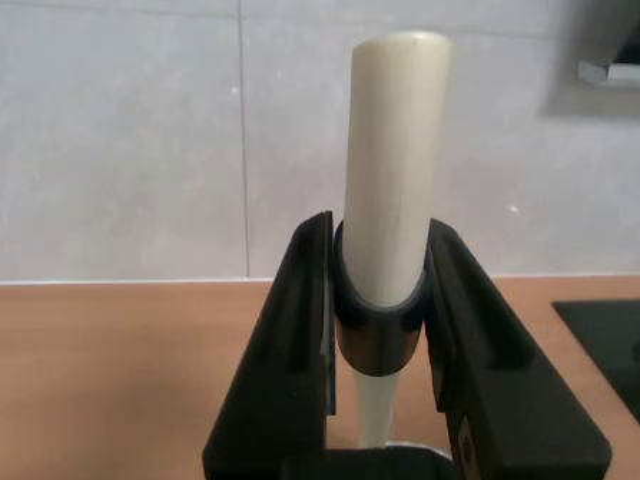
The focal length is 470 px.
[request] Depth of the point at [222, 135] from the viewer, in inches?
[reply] Roughly 26.5 in.
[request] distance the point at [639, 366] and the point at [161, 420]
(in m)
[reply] Just about 0.648 m.
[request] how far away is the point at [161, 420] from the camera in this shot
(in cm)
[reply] The camera is 54.6 cm from the point at [161, 420].
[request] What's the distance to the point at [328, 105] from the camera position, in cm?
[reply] It's roughly 66.4 cm from the lens.
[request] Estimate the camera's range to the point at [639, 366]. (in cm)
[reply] Maybe 63.4 cm.
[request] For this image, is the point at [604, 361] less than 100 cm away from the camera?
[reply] Yes.
